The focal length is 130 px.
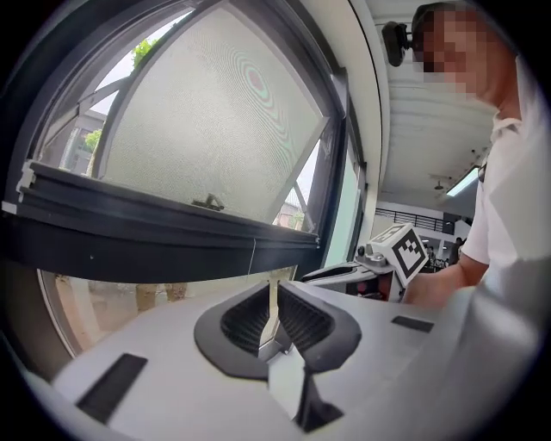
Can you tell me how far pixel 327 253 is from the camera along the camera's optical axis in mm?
634

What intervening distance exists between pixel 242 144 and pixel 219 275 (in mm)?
482

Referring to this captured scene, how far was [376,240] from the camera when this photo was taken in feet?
0.605

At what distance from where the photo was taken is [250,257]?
0.279 meters

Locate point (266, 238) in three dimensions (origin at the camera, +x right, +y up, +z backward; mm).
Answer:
(-18, -44, -305)

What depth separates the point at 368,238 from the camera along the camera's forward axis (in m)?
2.572

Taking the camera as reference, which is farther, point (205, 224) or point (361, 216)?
point (361, 216)

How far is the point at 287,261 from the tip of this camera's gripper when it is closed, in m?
0.317

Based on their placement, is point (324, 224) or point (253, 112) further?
point (324, 224)

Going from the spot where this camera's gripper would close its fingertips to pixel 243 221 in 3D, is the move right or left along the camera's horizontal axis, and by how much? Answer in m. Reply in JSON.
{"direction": "left", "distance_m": 0.068}

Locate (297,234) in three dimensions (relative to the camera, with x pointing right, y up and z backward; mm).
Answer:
(79, -51, -429)

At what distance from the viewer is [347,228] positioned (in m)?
1.805

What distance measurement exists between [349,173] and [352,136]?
0.642 metres

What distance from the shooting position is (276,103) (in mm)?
461

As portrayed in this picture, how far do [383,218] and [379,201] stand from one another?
1.713 metres

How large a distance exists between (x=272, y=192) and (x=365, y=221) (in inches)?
115.89

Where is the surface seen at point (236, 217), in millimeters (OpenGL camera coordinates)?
(-70, 4, -235)

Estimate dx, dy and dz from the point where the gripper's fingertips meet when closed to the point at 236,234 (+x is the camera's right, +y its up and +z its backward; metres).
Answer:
(-0.078, 0.025, -0.126)

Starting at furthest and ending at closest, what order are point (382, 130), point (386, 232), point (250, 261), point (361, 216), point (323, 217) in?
point (361, 216) > point (382, 130) > point (323, 217) > point (250, 261) > point (386, 232)

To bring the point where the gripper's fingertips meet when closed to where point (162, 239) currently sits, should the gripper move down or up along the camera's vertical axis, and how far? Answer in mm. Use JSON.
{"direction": "up", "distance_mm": 26}

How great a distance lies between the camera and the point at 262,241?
0.294 metres

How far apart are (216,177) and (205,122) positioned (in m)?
0.204

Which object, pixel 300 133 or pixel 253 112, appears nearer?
pixel 253 112

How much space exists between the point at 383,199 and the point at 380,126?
10.506ft

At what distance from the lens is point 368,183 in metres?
2.740

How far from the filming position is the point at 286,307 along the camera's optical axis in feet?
0.292

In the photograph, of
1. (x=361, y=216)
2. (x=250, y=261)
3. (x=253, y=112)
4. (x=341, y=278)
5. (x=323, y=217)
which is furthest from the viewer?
(x=361, y=216)
